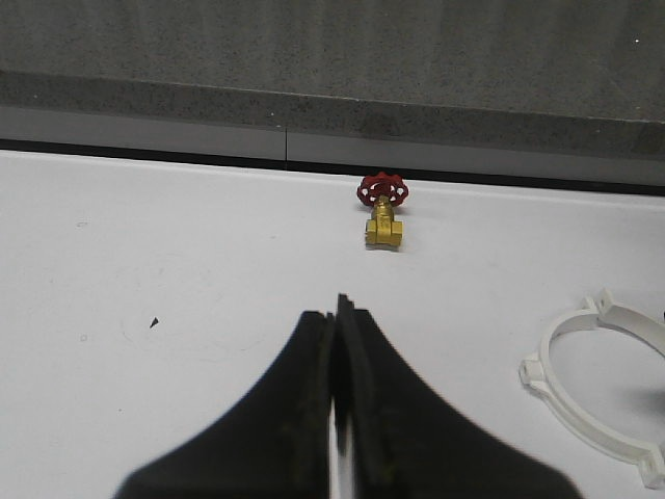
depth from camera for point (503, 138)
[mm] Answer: 541
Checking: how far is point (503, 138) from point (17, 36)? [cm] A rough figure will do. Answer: 55
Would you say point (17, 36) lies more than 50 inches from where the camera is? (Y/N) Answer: N.
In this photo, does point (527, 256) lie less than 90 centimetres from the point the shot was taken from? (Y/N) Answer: Y.
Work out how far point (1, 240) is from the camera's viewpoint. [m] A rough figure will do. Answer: 0.47
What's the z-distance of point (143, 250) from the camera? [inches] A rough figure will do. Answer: 19
